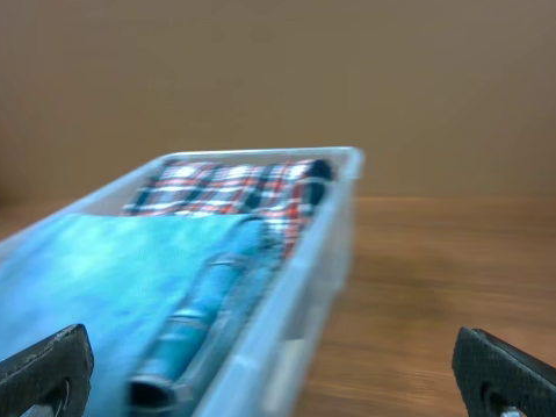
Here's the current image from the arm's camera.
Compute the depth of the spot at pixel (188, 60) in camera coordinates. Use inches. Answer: Its depth is about 23.8 in.
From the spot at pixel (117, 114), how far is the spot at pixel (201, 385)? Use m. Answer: Somewhere around 0.631 m.
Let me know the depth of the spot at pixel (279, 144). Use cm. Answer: 63.1 cm from the camera.
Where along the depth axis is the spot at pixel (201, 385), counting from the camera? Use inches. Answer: Looks like 7.4 in.
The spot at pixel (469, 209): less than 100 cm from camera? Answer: yes
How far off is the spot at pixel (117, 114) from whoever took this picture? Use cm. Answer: Depth: 69.9 cm.
